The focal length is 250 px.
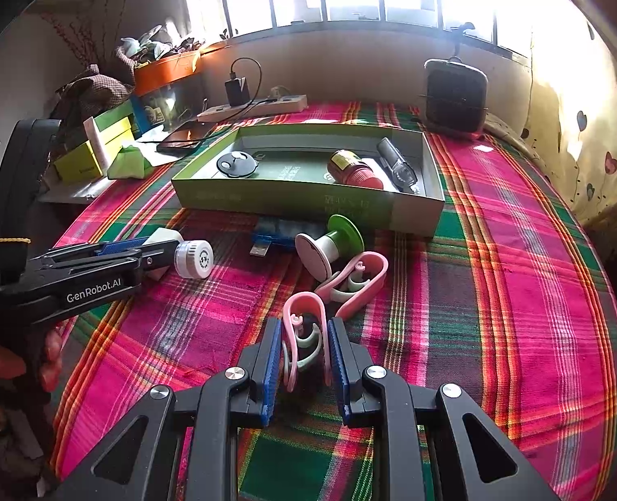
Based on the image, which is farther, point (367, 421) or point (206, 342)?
point (206, 342)

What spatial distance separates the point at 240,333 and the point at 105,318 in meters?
0.13

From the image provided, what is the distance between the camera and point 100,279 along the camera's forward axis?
89mm

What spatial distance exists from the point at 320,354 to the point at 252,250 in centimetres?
8.8

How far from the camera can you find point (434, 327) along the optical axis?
0.419ft

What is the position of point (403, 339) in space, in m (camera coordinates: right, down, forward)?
(0.052, 0.048, 0.124)

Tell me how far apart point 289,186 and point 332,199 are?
0.03 meters

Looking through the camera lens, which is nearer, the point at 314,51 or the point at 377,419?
the point at 377,419

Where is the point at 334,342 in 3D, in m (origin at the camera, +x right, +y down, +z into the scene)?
(0.011, 0.037, 0.095)

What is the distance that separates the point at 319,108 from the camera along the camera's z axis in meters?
0.47

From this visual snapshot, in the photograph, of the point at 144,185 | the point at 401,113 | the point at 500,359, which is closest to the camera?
the point at 500,359

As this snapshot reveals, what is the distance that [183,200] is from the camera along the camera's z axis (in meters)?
0.23

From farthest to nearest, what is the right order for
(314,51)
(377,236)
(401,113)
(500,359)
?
(314,51) → (401,113) → (377,236) → (500,359)

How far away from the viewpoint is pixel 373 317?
138 millimetres

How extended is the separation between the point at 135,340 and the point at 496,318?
24.3 cm

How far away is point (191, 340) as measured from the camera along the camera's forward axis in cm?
13.5

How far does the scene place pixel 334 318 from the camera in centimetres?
11.1

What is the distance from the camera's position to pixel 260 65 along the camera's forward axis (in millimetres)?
534

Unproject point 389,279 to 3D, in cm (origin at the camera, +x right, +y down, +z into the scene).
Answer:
(5.3, 1.8, 15.5)

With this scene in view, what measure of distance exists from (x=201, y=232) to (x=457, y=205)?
238mm

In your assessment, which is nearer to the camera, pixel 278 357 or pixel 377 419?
pixel 377 419

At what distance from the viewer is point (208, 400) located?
0.06 meters

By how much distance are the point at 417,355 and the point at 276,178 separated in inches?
8.33
